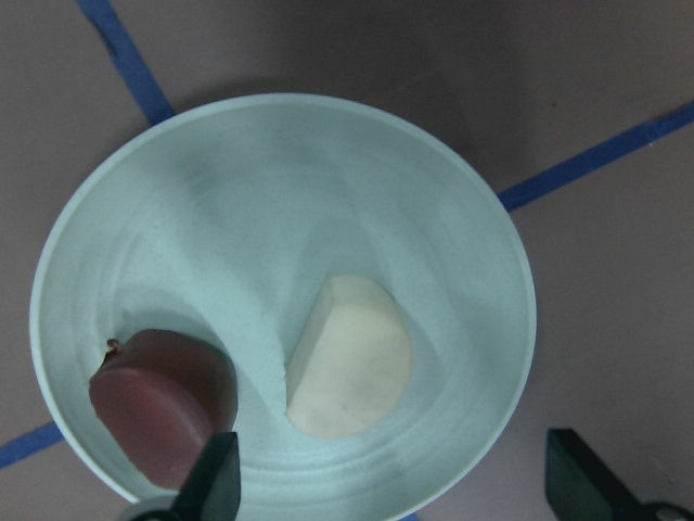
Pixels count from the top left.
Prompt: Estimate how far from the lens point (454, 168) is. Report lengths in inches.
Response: 7.3 inches

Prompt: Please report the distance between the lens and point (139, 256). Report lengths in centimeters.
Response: 20.3 centimeters

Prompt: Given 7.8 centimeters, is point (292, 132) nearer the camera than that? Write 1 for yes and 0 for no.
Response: 0

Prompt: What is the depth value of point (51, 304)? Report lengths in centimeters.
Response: 18.8 centimeters

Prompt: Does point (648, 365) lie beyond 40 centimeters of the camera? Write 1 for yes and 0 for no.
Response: 0

